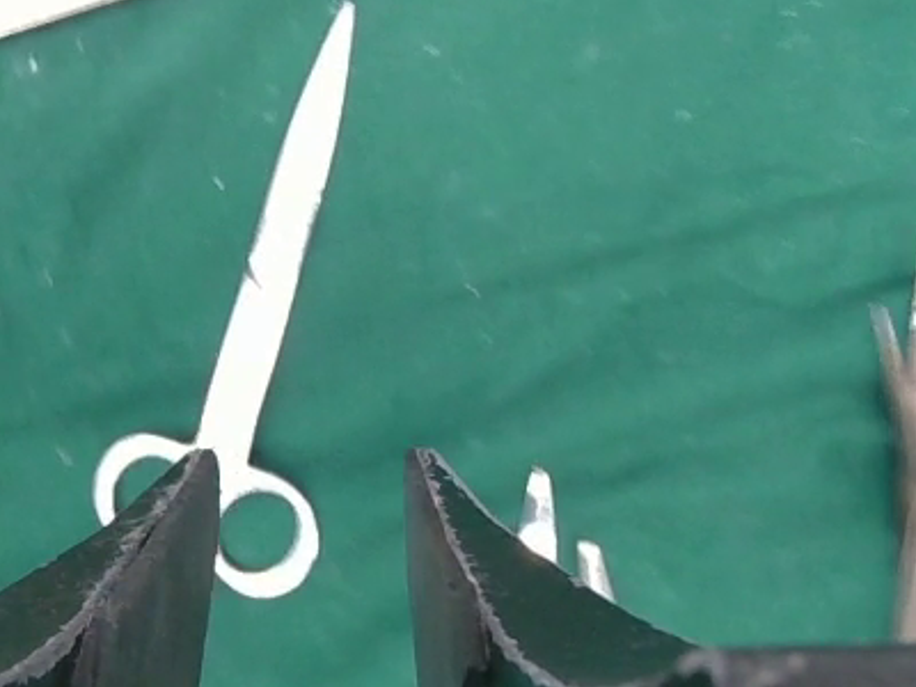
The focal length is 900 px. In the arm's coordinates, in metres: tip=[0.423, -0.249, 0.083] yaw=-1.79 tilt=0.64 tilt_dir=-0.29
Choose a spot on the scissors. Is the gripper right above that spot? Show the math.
Scissors: pixel (298, 179)
Spot straight below the gripper: (310, 362)
Gap right in the picture: about -0.003 m
Gap up in the picture: about 0.043 m
Picture right, in the arm's axes = (cos(yaw), sin(yaw)) = (cos(-1.79), sin(-1.79)) = (-0.217, -0.976)
Picture up, in the arm's axes = (-sin(yaw), cos(yaw)) = (0.976, -0.217)
Move = gap right * picture right + gap up * picture up = -0.003 * (-0.217, -0.976) + 0.043 * (0.976, -0.217) = (0.043, -0.006) m
Goal = tip + move = (0.423, -0.249) + (0.043, -0.006) = (0.466, -0.255) m
Length of the move = sqrt(0.043^2 + (-0.006)^2) = 0.043 m
Lined up (within 0.02 m)? 0.043 >= 0.02, so no
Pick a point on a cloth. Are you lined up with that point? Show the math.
Cloth: pixel (676, 79)
Spot straight below the gripper: (310, 362)
Gap right in the picture: about 0.084 m
Gap up in the picture: about 0.066 m
Picture right, in the arm's axes = (cos(yaw), sin(yaw)) = (cos(-1.79), sin(-1.79)) = (-0.217, -0.976)
Picture up, in the arm's axes = (-sin(yaw), cos(yaw)) = (0.976, -0.217)
Move = gap right * picture right + gap up * picture up = 0.084 * (-0.217, -0.976) + 0.066 * (0.976, -0.217) = (0.046, -0.096) m
Goal = tip + move = (0.423, -0.249) + (0.046, -0.096) = (0.469, -0.345) m
Length of the move = sqrt(0.046^2 + (-0.096)^2) = 0.106 m
Lined up (within 0.02 m)? 0.106 >= 0.02, so no
